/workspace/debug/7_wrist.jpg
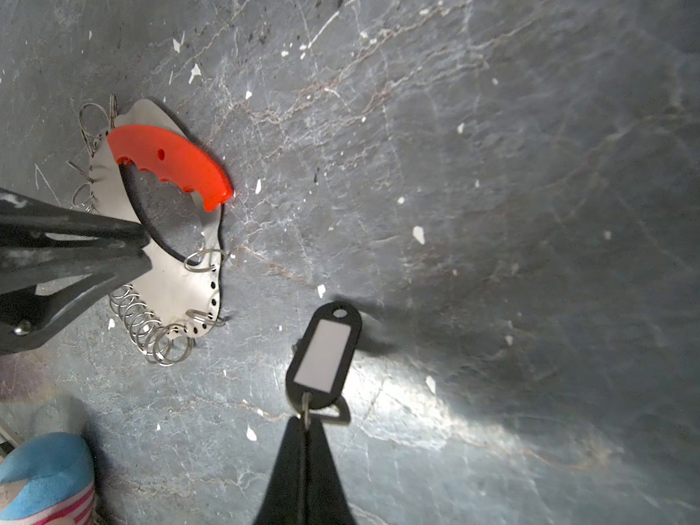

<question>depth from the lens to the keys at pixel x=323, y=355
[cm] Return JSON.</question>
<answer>{"answer_cm": 11.4}</answer>
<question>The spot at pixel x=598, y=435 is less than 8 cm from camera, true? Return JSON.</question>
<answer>{"answer": false}</answer>
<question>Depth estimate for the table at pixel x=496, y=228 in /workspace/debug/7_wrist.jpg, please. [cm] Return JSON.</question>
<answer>{"answer_cm": 11.2}</answer>
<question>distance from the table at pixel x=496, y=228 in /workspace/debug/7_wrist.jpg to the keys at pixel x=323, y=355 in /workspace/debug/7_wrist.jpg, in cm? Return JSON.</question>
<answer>{"answer_cm": 7.6}</answer>
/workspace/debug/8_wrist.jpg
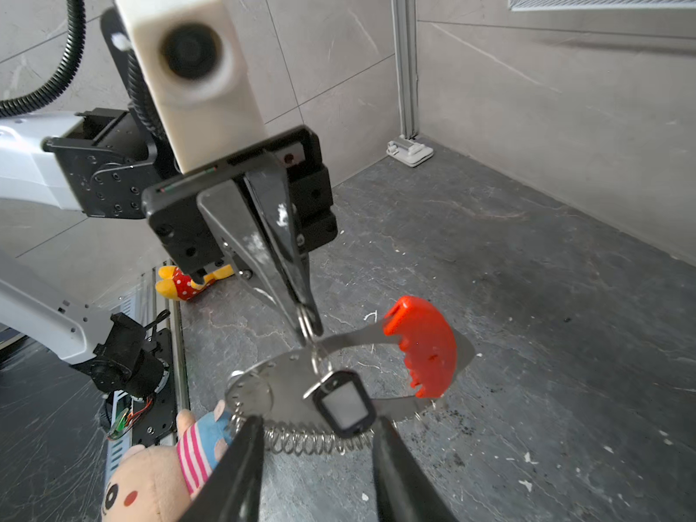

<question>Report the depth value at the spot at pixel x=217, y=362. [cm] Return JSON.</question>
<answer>{"answer_cm": 48.8}</answer>
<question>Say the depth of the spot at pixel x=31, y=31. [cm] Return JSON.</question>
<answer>{"answer_cm": 40.6}</answer>
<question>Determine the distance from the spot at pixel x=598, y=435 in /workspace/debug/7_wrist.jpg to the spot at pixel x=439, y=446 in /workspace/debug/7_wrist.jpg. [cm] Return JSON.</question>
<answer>{"answer_cm": 5.0}</answer>
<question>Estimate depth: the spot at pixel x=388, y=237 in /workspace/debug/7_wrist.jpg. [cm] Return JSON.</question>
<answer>{"answer_cm": 12.7}</answer>
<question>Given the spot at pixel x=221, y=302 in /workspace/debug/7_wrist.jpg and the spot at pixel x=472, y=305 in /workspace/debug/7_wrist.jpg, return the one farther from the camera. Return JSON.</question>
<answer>{"answer": "spot at pixel x=221, y=302 in /workspace/debug/7_wrist.jpg"}</answer>
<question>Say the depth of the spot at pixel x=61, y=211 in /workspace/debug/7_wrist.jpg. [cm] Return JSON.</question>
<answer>{"answer_cm": 11.0}</answer>
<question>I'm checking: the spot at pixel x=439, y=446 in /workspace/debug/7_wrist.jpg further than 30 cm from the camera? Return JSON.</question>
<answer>{"answer": false}</answer>
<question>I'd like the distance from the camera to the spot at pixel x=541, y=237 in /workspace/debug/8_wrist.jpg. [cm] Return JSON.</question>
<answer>{"answer_cm": 51.2}</answer>
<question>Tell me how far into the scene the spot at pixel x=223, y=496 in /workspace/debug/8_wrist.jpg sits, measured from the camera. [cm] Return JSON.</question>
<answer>{"answer_cm": 6.1}</answer>
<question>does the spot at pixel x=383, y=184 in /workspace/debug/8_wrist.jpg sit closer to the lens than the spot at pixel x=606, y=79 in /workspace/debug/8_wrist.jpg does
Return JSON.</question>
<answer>{"answer": false}</answer>
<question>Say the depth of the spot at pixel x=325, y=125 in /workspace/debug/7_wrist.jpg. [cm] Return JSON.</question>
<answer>{"answer_cm": 13.3}</answer>
